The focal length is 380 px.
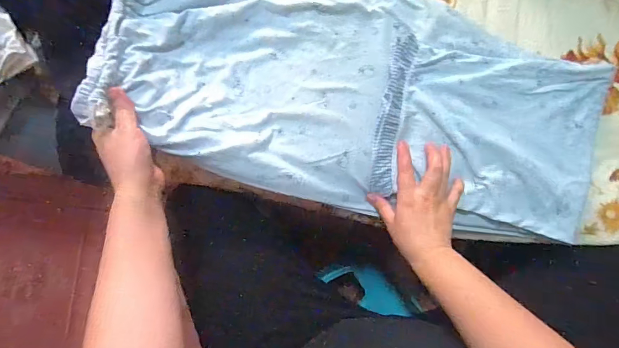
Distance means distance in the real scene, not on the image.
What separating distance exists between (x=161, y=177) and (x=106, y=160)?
5.6 cm

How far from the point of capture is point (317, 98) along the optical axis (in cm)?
48.6

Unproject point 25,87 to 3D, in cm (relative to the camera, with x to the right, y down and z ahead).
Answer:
(-34.1, -10.4, 44.7)

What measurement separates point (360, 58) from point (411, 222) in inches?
8.58

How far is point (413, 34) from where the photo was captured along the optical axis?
481 mm

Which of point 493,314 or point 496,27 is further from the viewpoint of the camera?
point 496,27

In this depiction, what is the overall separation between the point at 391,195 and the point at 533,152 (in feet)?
0.628

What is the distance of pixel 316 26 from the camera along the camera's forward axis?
18.78 inches

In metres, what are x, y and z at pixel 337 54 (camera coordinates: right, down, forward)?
(0.036, -0.153, 0.483)

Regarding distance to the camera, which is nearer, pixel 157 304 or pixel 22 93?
pixel 157 304

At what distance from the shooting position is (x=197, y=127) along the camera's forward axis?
44.1 cm

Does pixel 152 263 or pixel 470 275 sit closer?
pixel 152 263

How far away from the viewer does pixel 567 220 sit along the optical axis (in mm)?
491

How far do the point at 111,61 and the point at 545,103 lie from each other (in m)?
0.523

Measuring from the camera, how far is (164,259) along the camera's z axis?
0.370m

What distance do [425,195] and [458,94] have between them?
0.141 meters

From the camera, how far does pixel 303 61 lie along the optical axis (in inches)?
19.10

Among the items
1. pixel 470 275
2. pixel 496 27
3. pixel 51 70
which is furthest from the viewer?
pixel 496 27

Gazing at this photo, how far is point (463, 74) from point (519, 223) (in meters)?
0.211

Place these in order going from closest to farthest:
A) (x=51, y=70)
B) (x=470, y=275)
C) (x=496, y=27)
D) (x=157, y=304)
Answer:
1. (x=157, y=304)
2. (x=470, y=275)
3. (x=51, y=70)
4. (x=496, y=27)

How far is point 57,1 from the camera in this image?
43.1 centimetres

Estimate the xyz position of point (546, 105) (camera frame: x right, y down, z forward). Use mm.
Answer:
(306, -89, 490)

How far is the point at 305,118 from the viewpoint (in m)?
0.486
